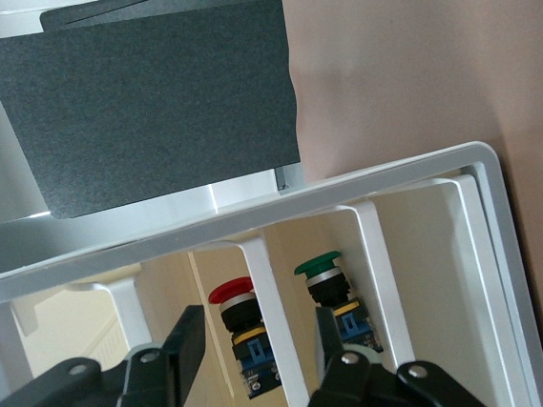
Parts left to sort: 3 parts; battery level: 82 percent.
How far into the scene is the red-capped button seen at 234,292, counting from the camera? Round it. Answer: Estimated at 26 centimeters.
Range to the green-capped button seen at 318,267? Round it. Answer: 27 centimeters.
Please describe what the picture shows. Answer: A black gripper is positioned over a light-coloured divided container holding one red-capped and one green-capped push button, with a dark grey flat panel and a pinkish-beige surface nearby.
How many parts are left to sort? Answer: 3 parts
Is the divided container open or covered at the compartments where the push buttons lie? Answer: Open
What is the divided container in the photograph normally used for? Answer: Sorting and storing small items
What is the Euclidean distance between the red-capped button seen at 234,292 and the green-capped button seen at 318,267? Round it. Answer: Roughly 6 centimeters in a straight line.
